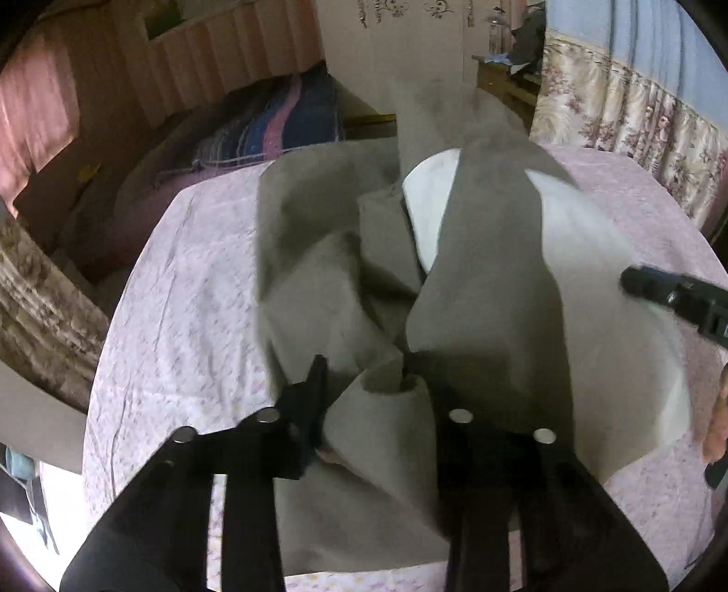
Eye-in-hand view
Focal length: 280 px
Input: Tell me how far into the scene pixel [237, 515] sits, measured from the camera. A rough figure will do.
Output: 4 centimeters
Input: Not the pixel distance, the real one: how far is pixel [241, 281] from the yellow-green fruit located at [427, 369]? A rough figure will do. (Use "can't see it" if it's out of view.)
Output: can't see it
Input: Point to a pink bed cover. (Use "can't see it" if it's out of view.)
Output: [188, 284]
